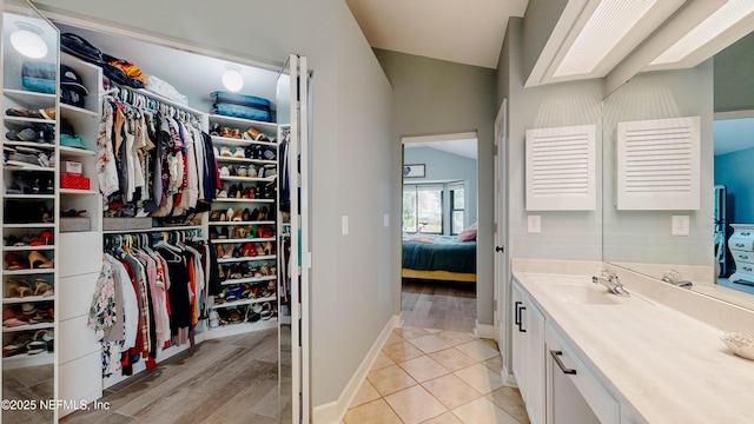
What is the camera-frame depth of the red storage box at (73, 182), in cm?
181.7
